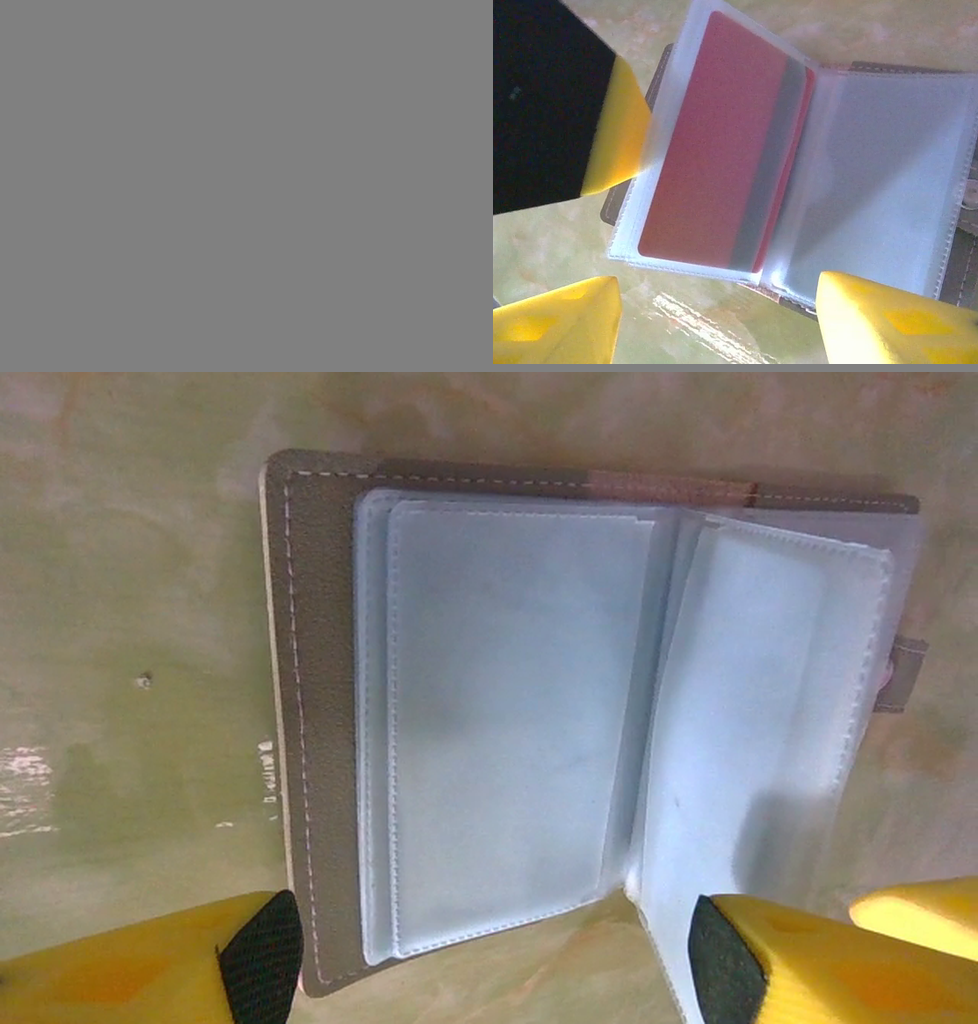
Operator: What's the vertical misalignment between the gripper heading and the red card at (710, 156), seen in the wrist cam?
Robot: Up 2.5 cm.
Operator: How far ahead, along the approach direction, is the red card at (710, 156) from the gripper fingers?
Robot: 3.2 cm.
